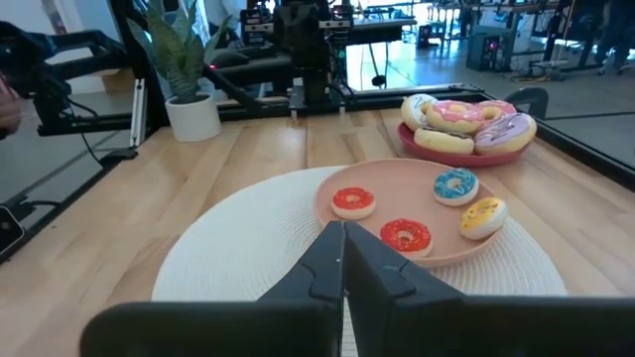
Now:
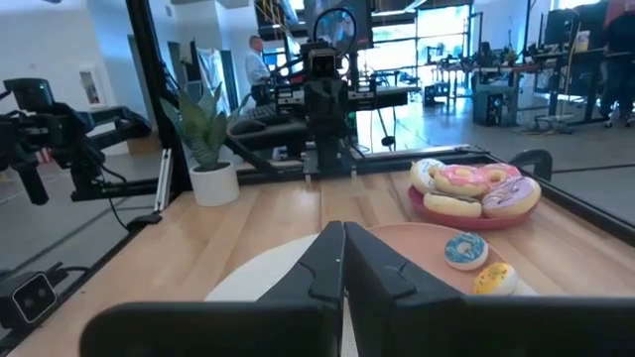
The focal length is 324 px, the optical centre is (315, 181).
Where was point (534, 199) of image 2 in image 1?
[529, 136]
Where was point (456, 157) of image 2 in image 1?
[450, 95]
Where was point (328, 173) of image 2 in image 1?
[316, 109]
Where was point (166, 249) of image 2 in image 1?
[142, 184]
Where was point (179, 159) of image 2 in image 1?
[154, 91]
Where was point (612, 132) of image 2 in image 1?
[604, 79]
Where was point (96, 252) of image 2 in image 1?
[67, 187]
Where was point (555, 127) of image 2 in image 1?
[548, 73]
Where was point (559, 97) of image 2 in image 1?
[556, 42]
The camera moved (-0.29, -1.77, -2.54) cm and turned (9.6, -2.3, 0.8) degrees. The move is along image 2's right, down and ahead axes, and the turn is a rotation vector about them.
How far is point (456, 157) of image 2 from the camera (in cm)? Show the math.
Same point in image 1: (450, 95)
Lens distortion: small
With the camera's turn undone = (450, 95) rotated by (-9.6, 2.3, -0.8) degrees = (460, 148)
Shift in y = 148 - 157 = -9 px, too small to triangulate
Depth by eye ≈ 76.1 cm
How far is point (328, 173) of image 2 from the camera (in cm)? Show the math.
Same point in image 1: (316, 109)
Lens distortion: small
With the camera's turn undone = (316, 109) rotated by (-9.6, 2.3, -0.8) degrees = (328, 164)
Shift in y = 164 - 173 = -9 px, too small to triangulate
Depth by eye ≈ 74.4 cm
